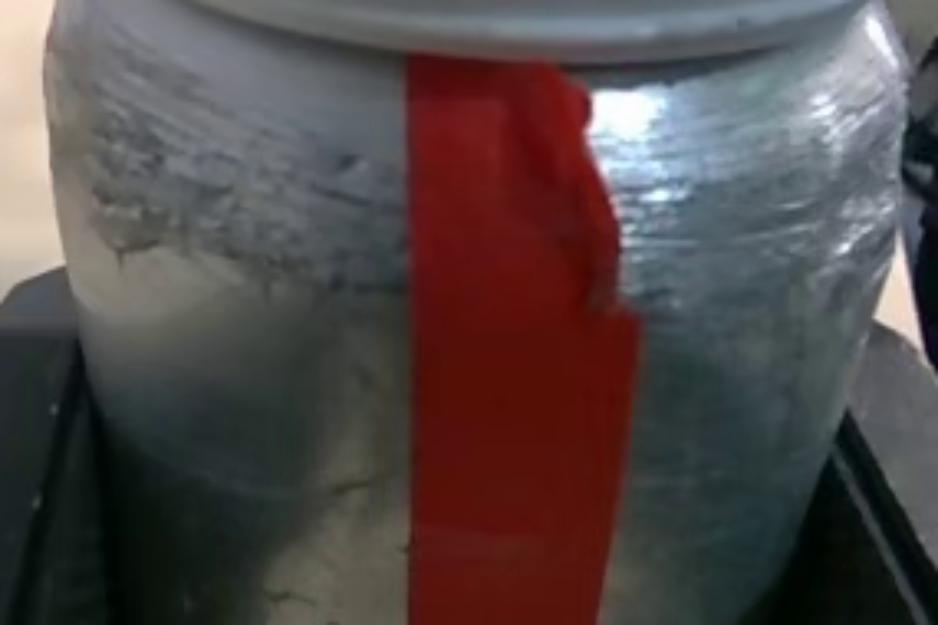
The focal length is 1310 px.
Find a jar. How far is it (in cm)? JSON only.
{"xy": [482, 406], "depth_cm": 5.8}
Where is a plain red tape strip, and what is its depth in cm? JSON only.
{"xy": [508, 508], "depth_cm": 6.0}
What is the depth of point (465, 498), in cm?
6.0
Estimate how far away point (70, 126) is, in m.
0.065
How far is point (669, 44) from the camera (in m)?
0.056
